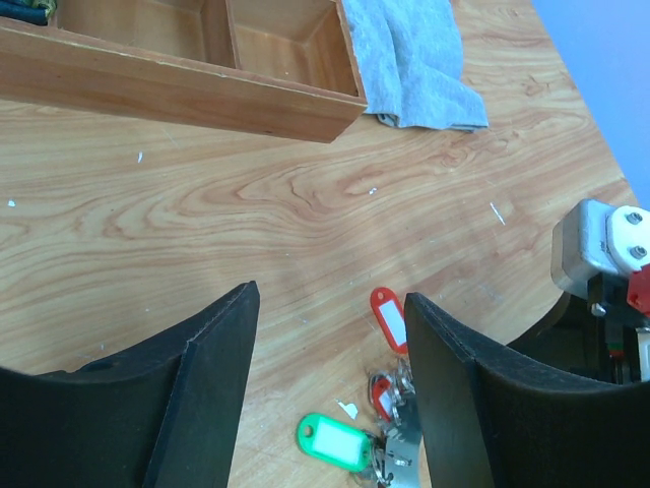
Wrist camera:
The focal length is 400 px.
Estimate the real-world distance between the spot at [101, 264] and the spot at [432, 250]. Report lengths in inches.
9.3
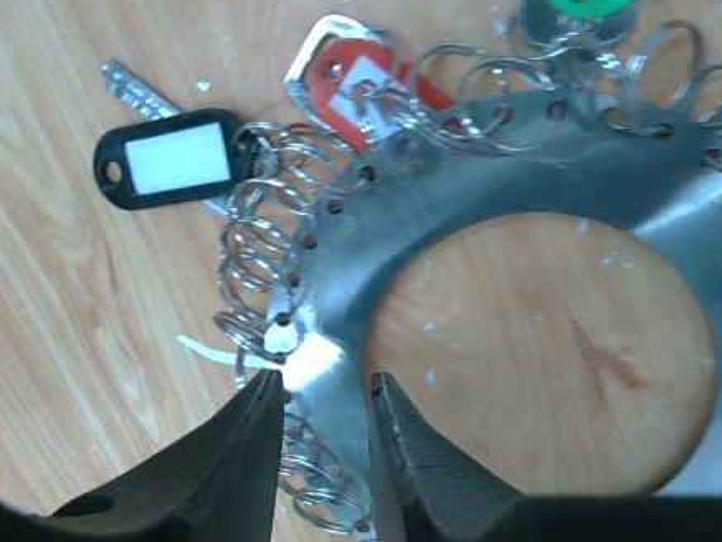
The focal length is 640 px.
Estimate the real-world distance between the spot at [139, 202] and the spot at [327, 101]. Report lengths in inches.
2.3
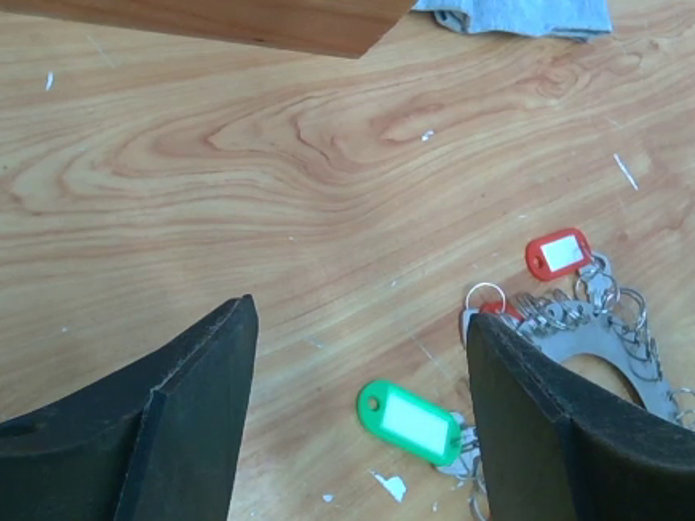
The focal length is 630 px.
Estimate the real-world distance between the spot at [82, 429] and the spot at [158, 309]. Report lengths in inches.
5.5
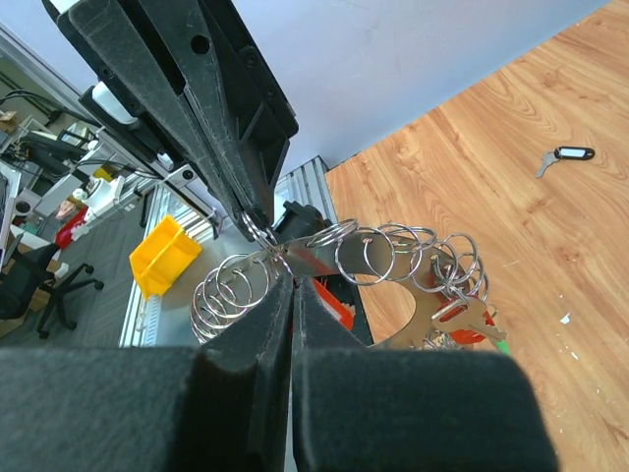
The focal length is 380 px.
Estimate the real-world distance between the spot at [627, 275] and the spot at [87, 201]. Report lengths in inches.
59.5
